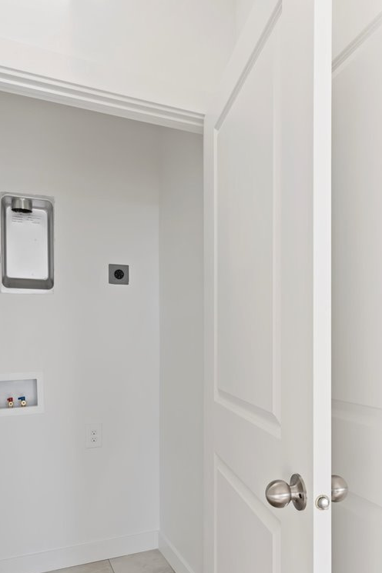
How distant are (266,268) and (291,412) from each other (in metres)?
0.33

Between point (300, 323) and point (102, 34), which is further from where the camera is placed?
point (102, 34)

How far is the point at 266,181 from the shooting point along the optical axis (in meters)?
1.04

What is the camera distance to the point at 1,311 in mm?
2261

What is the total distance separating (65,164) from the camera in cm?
244

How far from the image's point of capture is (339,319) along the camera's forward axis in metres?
1.04

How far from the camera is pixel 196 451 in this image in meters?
2.03

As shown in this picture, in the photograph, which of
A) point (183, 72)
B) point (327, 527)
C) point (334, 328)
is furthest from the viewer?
point (183, 72)

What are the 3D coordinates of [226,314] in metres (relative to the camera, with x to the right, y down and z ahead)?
(0.10, 0.09, 1.35)

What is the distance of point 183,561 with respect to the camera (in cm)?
207

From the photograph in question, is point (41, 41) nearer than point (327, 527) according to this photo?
No

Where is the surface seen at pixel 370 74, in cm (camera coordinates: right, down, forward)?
(37, -42, 97)

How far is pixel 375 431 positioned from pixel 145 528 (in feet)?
6.48

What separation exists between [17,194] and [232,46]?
47.0 inches

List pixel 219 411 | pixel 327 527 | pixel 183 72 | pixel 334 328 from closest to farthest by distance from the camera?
pixel 327 527 → pixel 334 328 → pixel 219 411 → pixel 183 72

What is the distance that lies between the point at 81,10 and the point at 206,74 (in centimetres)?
44

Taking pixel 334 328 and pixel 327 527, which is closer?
pixel 327 527

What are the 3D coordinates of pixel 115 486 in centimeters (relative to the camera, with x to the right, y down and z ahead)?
(-41, 108, 240)

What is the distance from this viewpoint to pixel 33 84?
1513 mm

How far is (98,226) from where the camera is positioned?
2.49 meters

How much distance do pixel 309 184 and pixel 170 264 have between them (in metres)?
1.65

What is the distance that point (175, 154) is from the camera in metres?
2.37

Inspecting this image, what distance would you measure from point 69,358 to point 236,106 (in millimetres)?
1556
